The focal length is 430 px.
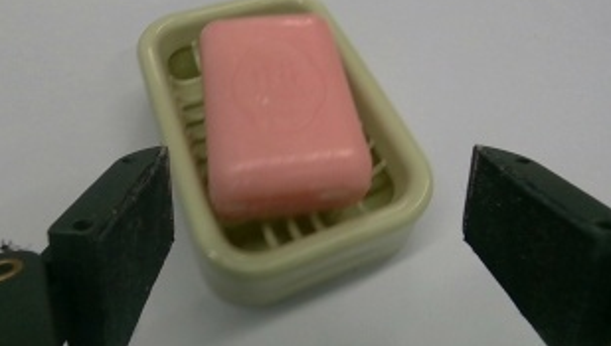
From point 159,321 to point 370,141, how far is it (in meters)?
0.10

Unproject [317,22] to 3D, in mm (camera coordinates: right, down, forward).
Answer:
(4, -59, 166)

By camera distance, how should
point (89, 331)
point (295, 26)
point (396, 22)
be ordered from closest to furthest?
point (89, 331) < point (295, 26) < point (396, 22)

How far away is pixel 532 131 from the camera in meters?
0.21

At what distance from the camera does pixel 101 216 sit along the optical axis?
0.07 meters

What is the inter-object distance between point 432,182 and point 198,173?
81 millimetres

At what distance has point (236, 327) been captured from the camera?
15.3cm

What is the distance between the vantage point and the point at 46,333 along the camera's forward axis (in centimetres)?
5.2

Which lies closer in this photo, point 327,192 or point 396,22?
point 327,192

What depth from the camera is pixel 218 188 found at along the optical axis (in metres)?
0.14

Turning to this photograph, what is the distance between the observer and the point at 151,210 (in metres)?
0.08

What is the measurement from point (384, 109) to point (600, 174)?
0.11m

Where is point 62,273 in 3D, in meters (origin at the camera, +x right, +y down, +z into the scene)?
(-0.038, 0.016, 0.066)

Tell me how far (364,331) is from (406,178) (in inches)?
2.19

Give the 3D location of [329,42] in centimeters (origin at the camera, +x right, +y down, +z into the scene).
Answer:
(0.9, -5.0, 16.3)

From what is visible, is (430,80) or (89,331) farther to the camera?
(430,80)

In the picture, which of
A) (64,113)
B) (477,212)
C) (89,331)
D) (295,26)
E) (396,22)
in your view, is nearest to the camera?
(89,331)

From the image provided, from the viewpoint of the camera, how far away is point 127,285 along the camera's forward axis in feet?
0.24

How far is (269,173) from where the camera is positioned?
135mm

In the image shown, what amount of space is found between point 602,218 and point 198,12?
0.535 feet

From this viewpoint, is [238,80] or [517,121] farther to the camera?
[517,121]

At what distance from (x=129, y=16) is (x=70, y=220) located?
188 mm

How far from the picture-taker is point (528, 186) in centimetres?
8.4
